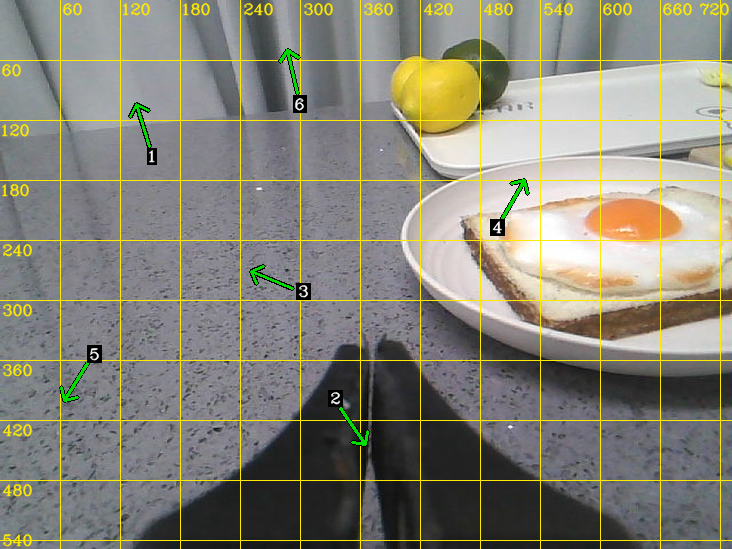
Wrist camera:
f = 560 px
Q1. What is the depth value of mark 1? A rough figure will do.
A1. 68 cm

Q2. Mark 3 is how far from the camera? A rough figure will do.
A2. 32 cm

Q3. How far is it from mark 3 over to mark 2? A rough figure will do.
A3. 23 cm

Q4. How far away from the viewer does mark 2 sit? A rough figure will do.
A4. 10 cm

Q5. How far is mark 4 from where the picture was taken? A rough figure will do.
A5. 35 cm

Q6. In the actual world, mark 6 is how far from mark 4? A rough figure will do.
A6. 42 cm

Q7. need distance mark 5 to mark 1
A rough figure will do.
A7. 52 cm

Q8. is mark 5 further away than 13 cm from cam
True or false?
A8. true

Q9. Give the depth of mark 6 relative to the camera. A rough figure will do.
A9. 68 cm

